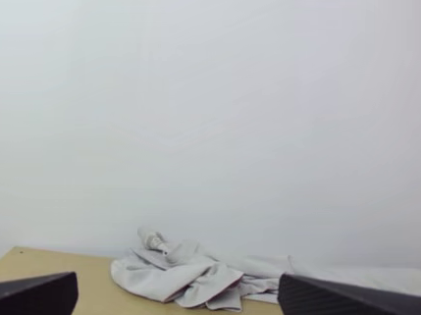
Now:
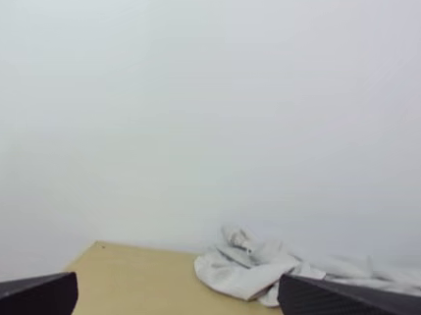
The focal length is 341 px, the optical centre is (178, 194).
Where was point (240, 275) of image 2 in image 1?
[156, 277]
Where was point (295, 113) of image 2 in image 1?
[211, 116]
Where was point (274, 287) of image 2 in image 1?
[190, 287]
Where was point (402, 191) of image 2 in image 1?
[322, 192]
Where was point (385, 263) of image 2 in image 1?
[307, 263]
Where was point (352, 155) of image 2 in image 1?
[269, 157]
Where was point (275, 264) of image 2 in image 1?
[191, 265]
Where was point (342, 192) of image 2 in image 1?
[260, 194]
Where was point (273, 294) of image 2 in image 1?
[190, 295]
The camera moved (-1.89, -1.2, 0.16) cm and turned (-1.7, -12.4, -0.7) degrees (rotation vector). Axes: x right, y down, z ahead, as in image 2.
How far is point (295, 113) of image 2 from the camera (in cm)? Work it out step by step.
Match in image 1: (211, 116)
Lens distortion: too large to triangulate
Depth by eye ≈ 51.6 cm
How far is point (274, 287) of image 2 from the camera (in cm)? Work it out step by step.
Match in image 1: (190, 287)
Lens distortion: too large to triangulate
Depth by eye ≈ 42.9 cm
